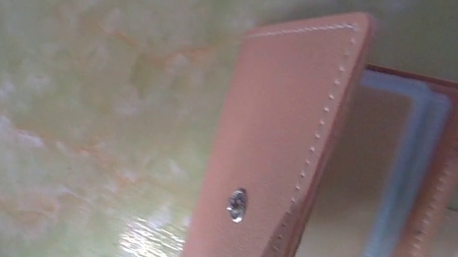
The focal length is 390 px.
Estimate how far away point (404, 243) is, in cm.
13.3
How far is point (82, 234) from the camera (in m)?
0.19
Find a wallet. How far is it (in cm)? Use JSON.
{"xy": [311, 156], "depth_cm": 10.1}
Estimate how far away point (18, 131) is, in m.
0.21
